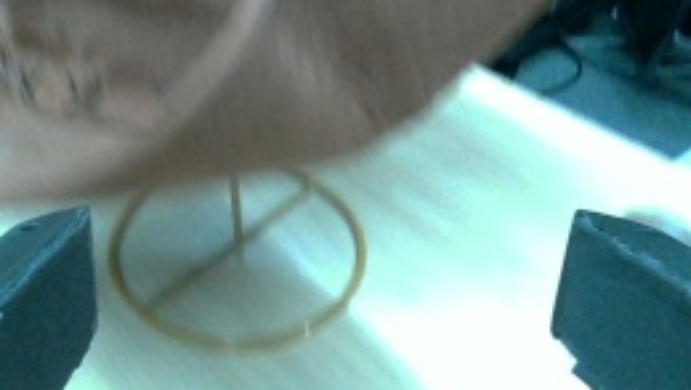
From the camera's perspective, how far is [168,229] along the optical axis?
362mm

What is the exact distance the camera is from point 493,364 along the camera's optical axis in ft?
1.032

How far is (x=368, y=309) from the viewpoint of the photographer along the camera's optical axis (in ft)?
1.092

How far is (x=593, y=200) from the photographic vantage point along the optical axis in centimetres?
42.7

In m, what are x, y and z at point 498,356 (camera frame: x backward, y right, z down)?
(-0.319, 0.080, 0.087)

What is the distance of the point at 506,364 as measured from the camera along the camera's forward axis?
0.316 meters

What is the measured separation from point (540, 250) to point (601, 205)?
7.3 cm

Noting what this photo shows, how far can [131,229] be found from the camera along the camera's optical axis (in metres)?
0.358

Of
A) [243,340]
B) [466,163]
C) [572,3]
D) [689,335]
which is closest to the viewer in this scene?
[689,335]

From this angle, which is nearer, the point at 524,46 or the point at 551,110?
the point at 551,110

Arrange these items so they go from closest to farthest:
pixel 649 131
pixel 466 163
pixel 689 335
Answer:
pixel 689 335 → pixel 466 163 → pixel 649 131

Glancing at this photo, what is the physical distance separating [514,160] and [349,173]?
127 mm

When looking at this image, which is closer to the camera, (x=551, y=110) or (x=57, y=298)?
(x=57, y=298)

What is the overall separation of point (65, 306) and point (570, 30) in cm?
209.7

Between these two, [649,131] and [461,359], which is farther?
[649,131]

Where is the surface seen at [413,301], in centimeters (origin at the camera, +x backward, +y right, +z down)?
(-34.0, 3.8, 6.2)

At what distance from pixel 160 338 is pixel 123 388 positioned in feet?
0.111

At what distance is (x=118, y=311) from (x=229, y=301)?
63 mm

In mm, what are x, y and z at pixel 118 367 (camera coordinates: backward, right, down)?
(-284, -117, 90)

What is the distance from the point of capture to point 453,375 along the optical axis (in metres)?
0.306

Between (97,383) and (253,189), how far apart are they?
0.561 ft

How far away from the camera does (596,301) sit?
0.290ft

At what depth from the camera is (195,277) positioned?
334mm
